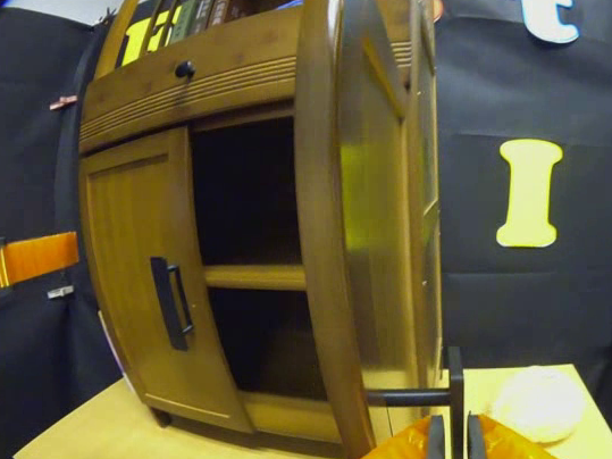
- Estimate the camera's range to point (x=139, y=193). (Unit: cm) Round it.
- It's roughly 45 centimeters from the lens.
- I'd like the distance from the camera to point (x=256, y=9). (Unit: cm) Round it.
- Around 74 centimeters.
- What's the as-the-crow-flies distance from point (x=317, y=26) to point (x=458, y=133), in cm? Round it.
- About 77 centimeters, straight-line.
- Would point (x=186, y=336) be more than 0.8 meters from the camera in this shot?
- Nope
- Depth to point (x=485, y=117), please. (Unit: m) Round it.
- 0.77 meters, roughly.
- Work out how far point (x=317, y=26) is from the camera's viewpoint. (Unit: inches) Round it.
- Its depth is about 5 inches.
